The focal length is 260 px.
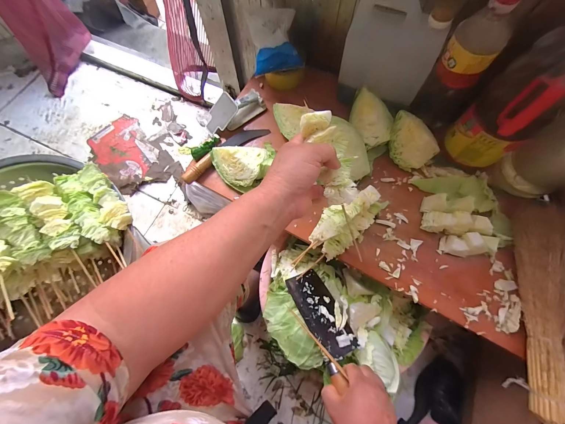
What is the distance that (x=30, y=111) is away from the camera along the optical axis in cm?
97.5

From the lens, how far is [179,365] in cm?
29.8

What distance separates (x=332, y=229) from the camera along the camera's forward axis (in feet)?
1.46

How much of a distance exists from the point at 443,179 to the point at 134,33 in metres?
1.66

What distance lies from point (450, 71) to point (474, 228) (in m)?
0.28

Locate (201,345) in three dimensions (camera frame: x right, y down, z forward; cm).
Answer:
(-9.8, 16.2, 31.1)

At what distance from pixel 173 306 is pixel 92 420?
85 mm

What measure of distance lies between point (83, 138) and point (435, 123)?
1.13 meters

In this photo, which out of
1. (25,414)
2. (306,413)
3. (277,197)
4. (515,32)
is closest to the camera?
(25,414)

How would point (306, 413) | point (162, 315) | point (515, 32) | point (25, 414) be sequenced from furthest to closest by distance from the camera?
point (306, 413) > point (515, 32) > point (162, 315) > point (25, 414)

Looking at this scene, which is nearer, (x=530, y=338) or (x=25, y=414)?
(x=25, y=414)

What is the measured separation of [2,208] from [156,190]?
484 millimetres

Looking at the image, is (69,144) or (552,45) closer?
(552,45)

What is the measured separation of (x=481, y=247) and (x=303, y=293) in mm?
344

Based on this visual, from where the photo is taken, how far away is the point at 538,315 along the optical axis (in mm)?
428

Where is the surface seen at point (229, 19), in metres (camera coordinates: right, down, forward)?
(-0.132, -0.482, 0.642)

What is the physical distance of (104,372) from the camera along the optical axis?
0.634 ft

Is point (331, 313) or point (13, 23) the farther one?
point (13, 23)

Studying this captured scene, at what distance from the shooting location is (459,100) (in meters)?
0.50

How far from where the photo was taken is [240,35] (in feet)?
2.24

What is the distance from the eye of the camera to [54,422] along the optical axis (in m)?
0.15

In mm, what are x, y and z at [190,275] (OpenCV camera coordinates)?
(-85, 58, 236)

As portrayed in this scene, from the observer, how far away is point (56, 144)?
93.9 cm
